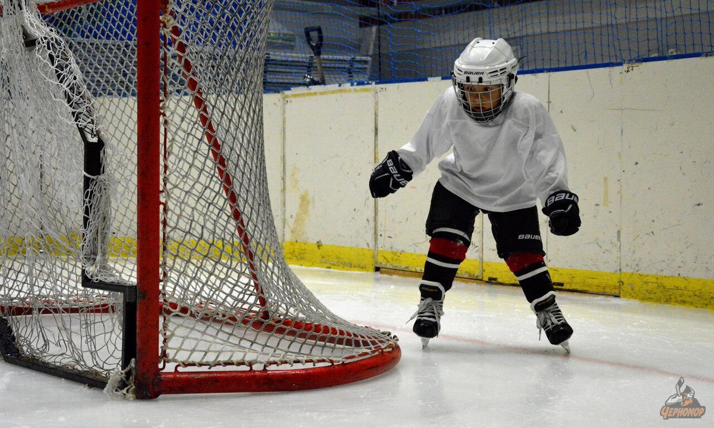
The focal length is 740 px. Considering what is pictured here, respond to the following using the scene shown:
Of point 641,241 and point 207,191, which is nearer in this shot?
point 207,191

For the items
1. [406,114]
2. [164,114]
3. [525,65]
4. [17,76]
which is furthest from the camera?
[525,65]

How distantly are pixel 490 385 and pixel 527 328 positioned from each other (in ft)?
3.24

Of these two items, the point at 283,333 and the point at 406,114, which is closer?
the point at 283,333

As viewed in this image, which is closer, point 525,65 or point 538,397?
point 538,397

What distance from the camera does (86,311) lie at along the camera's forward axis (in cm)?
232

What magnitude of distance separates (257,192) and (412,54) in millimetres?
4991

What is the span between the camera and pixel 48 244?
236 cm

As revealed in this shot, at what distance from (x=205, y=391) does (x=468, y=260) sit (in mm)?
2837

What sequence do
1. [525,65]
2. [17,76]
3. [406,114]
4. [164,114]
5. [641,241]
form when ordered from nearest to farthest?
[164,114] → [17,76] → [641,241] → [406,114] → [525,65]

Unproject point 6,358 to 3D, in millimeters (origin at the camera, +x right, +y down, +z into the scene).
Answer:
(-1109, 457, 2350)

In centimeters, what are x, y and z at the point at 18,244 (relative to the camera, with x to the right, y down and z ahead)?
(-110, 10, 242)

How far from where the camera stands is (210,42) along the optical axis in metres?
2.08

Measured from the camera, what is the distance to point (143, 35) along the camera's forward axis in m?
1.88

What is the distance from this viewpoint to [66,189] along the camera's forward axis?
228 centimetres

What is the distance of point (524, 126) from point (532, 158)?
117 mm

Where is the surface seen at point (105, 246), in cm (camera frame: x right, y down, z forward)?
(-75, 10, 220)

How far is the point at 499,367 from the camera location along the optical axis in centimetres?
241

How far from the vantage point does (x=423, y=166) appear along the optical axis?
2.73 metres

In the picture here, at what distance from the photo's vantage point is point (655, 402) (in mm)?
2021

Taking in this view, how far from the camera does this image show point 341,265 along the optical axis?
5.17 meters

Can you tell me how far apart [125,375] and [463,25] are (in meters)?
5.74

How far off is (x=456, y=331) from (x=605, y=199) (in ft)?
4.96
